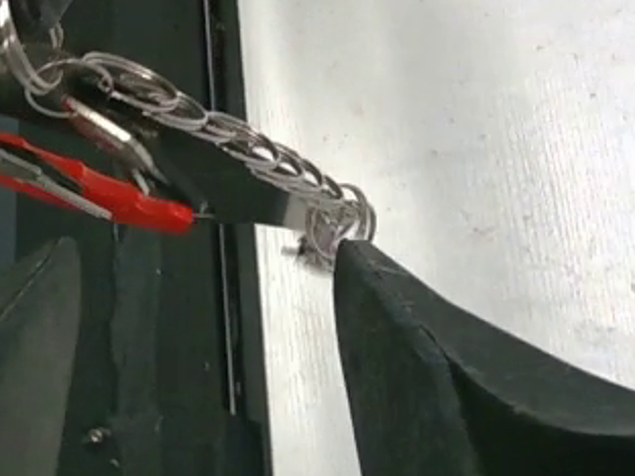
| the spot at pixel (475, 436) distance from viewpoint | 0.078 m |
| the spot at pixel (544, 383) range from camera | 0.085 m |
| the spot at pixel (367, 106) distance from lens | 0.474 m |
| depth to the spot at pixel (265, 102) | 0.489 m |
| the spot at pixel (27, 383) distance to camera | 0.110 m |
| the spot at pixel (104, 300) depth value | 0.479 m |
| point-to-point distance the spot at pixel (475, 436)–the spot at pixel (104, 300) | 0.427 m |
